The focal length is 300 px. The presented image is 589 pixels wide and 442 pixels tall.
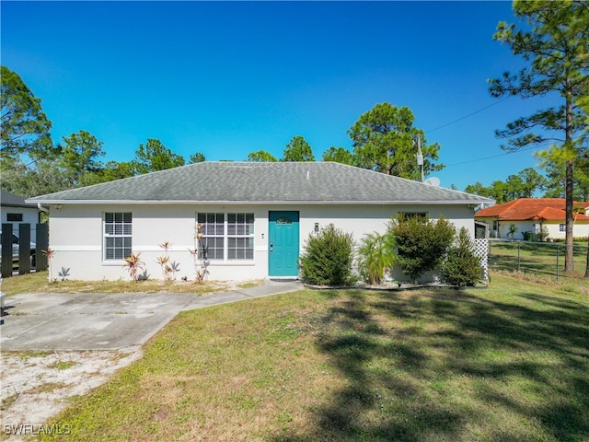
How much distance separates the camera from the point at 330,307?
702cm

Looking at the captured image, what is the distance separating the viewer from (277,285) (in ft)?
30.3

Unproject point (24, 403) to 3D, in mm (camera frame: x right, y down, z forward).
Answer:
(-2911, 1969, 3207)

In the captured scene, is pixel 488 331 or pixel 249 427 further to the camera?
pixel 488 331

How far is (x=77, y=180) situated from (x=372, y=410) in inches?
1686

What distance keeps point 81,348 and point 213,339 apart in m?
1.98

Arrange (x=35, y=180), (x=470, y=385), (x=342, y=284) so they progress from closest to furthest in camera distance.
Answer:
(x=470, y=385), (x=342, y=284), (x=35, y=180)

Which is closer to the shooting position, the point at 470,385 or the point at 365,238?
the point at 470,385

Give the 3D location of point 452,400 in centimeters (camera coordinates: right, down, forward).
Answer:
(173, 197, 327)

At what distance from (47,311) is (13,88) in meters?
23.3

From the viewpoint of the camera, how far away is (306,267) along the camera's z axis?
9.48 metres

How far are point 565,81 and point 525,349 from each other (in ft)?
46.4

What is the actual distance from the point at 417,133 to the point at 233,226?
23282mm

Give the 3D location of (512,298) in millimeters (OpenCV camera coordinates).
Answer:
(5814, 2077, 7949)

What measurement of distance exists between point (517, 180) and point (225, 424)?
2871 inches

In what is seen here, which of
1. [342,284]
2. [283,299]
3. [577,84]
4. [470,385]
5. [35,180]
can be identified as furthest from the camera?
[35,180]

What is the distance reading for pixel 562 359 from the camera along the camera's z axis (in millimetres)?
4277

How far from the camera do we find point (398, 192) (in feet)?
34.2

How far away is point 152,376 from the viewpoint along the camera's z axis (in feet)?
12.5

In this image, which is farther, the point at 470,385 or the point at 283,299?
the point at 283,299

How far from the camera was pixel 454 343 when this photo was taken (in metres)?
4.89

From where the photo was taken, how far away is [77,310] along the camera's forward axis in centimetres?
666

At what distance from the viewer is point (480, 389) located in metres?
3.50
